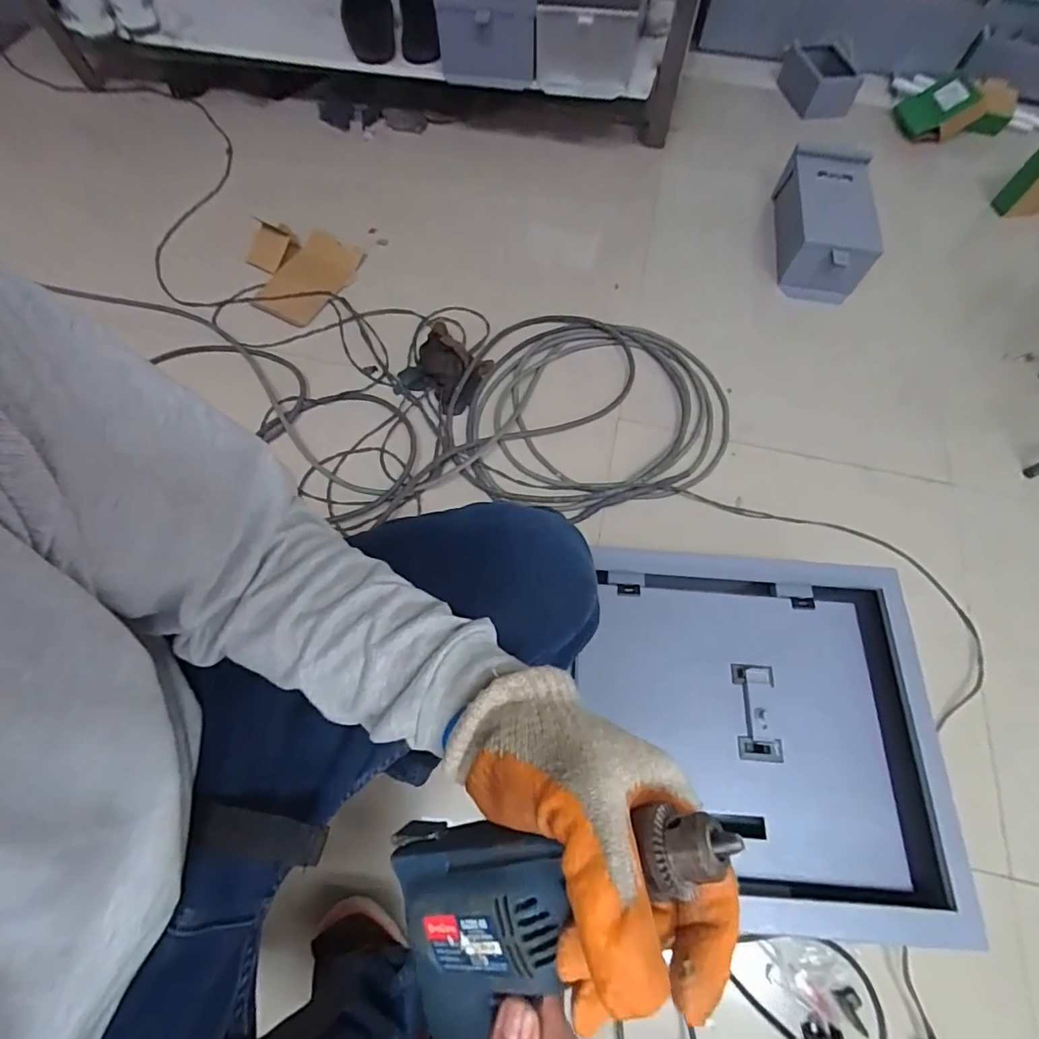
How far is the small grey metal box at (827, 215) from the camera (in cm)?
114.5
